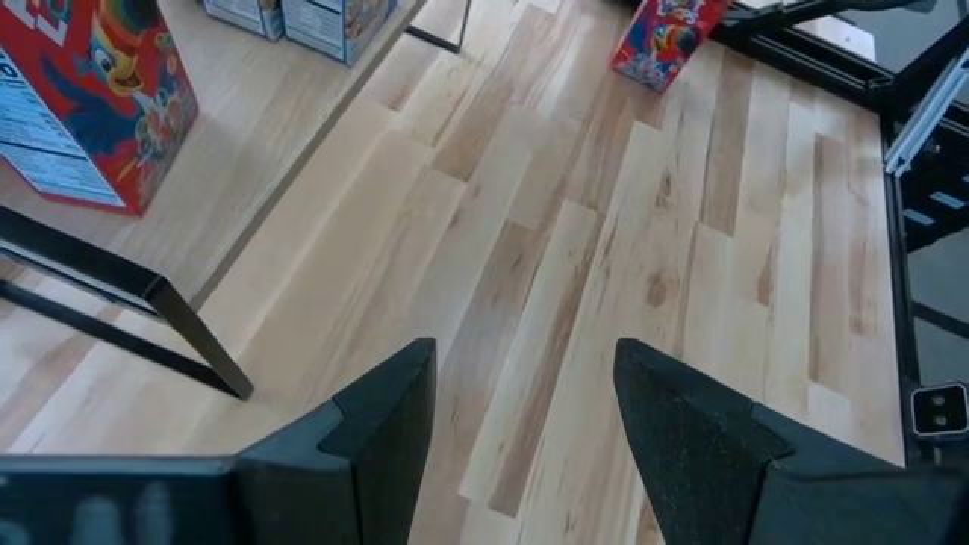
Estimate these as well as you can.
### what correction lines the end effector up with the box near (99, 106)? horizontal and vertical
Left: 15.7 centimetres; up: 5.3 centimetres.

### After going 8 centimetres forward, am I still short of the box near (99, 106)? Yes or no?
Yes.

